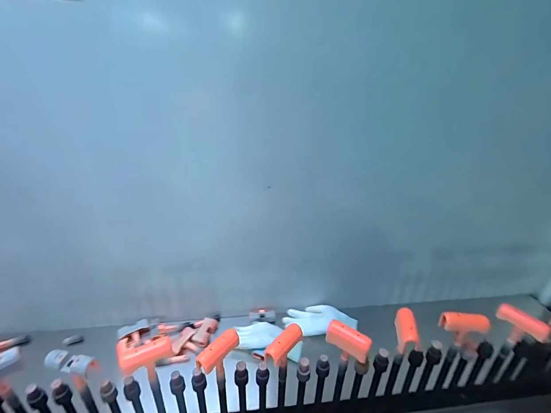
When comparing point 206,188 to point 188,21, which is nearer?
point 188,21

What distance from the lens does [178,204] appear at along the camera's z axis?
82.6cm

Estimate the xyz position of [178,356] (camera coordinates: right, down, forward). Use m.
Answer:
(-0.248, 0.385, 0.745)

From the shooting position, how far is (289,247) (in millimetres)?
866

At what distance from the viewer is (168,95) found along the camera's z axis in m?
0.755

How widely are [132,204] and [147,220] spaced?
2.26 inches

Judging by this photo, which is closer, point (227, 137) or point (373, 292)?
point (227, 137)

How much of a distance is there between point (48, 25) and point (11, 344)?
31.00 inches

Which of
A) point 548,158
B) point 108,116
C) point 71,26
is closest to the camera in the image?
point 71,26

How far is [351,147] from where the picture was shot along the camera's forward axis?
2.478 feet

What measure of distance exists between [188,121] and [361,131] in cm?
45.6

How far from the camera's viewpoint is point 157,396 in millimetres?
536

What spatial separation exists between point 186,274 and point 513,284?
3.575 ft

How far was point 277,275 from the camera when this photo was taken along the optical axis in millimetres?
886

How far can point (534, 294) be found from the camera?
3.117ft

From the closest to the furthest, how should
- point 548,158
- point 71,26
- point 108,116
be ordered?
1. point 71,26
2. point 108,116
3. point 548,158

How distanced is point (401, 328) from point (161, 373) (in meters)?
0.581

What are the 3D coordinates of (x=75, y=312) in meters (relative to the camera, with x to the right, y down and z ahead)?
(-0.568, 0.300, 0.824)

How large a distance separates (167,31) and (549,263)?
119.5cm

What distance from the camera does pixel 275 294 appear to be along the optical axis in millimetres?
892

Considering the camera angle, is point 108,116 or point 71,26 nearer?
point 71,26

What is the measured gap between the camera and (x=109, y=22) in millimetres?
660

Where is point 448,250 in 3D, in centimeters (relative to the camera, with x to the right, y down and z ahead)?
(49.3, 12.5, 82.7)
